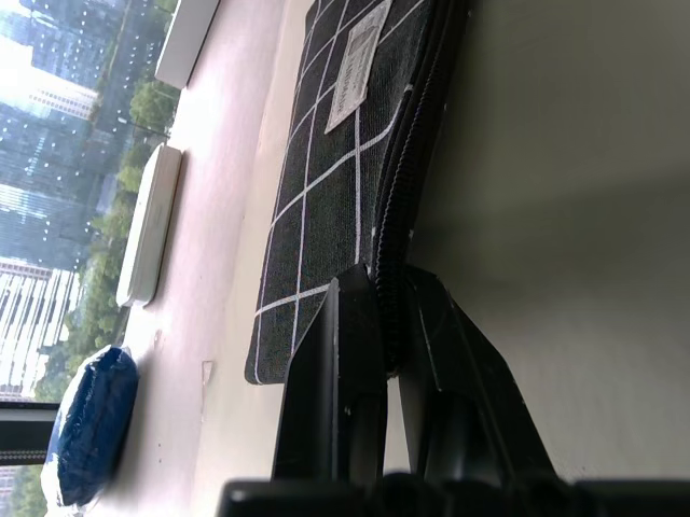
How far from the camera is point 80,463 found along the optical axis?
0.38 m

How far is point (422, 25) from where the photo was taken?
106 mm

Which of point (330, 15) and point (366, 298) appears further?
point (330, 15)

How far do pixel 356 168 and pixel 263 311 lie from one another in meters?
0.07

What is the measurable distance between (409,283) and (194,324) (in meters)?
0.28

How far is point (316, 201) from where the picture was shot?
150 millimetres

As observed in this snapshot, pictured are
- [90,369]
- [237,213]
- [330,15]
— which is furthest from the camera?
[90,369]

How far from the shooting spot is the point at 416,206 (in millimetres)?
88

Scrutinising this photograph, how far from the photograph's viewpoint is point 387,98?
0.11m

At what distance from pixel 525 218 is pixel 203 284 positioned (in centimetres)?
28.1

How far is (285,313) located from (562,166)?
0.322 feet

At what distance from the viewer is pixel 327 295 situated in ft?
0.26

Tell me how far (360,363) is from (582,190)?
63 mm

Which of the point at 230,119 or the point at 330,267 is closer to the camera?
the point at 330,267

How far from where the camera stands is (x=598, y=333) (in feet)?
0.28

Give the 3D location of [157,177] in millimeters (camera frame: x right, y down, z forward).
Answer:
(-221, -95, 494)

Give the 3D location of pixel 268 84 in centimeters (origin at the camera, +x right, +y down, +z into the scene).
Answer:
(-5.6, -12.5, 30.4)

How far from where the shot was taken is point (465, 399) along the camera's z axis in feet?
0.20

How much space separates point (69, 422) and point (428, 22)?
0.45 m

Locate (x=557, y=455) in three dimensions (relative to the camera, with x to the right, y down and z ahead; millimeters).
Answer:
(43, 40, 86)

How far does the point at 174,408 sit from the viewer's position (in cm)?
32.8

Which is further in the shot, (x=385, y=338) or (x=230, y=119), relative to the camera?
(x=230, y=119)

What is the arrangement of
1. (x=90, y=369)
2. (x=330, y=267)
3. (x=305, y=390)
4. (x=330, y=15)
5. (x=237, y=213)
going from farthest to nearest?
1. (x=90, y=369)
2. (x=237, y=213)
3. (x=330, y=15)
4. (x=330, y=267)
5. (x=305, y=390)
